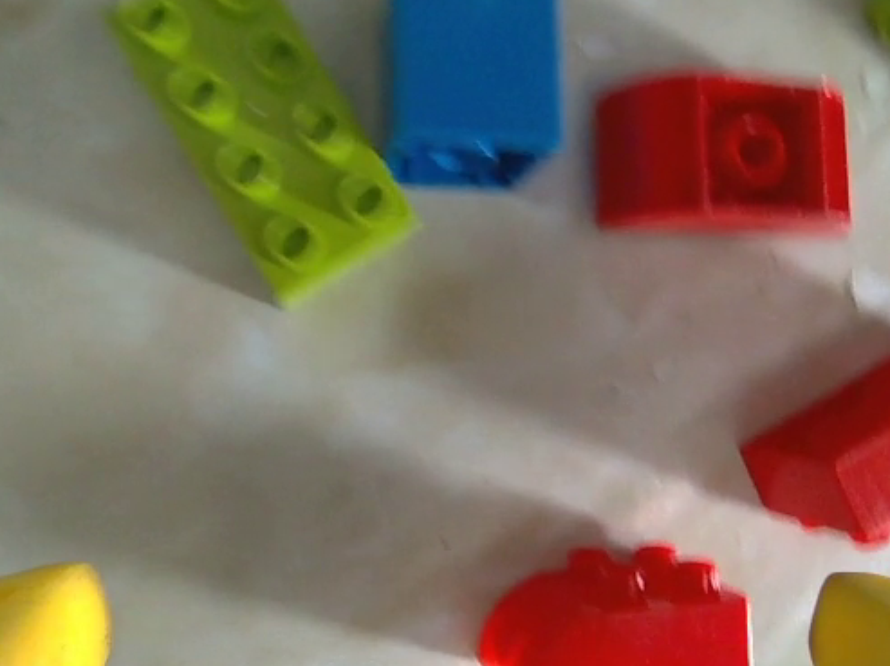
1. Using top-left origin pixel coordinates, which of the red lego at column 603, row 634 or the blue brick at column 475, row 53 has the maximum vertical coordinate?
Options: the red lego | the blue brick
the red lego
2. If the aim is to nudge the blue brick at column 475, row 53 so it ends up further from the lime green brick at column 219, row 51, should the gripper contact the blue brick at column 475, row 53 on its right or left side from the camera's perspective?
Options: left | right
left
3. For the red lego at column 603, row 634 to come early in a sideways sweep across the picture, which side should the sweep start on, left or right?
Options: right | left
right
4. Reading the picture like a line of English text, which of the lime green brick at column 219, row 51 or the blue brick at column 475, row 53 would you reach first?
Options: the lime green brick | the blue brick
the lime green brick
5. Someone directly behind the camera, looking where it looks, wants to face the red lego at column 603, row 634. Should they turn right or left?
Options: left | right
right
